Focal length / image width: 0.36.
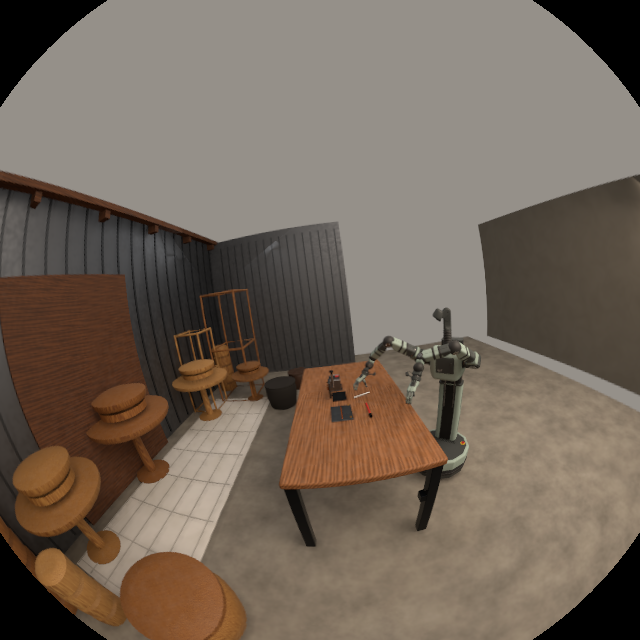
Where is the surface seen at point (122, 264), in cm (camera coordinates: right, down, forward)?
(-249.2, -70.0, 211.5)

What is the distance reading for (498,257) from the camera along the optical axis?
4.262m

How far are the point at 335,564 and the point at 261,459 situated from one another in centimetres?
147.3

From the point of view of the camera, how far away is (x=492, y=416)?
211.3cm

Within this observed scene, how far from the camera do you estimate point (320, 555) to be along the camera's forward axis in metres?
1.001

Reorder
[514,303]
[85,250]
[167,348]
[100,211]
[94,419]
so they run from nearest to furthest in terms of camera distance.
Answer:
[94,419], [85,250], [100,211], [167,348], [514,303]

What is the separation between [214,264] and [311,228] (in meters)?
2.315

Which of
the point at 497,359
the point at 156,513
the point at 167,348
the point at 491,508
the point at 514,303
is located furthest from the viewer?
the point at 514,303

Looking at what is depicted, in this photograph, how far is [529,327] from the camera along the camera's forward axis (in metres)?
3.512

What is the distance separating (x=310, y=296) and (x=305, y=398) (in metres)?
3.135

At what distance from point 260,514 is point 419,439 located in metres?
1.446

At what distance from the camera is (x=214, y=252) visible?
186.35 inches

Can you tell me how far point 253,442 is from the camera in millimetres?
2510

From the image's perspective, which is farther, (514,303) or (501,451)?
(514,303)

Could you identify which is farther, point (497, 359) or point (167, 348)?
point (497, 359)

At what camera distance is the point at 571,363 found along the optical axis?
231.8 cm

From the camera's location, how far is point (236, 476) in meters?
1.870

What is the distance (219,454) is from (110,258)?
8.810 ft

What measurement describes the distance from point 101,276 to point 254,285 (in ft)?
10.779

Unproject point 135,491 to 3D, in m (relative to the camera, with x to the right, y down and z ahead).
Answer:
(-1.923, 1.787, 1.377)

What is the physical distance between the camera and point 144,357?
7.979 ft

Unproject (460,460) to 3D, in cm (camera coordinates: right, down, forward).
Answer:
(118.5, 118.5, 144.8)

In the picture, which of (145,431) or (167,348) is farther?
(167,348)
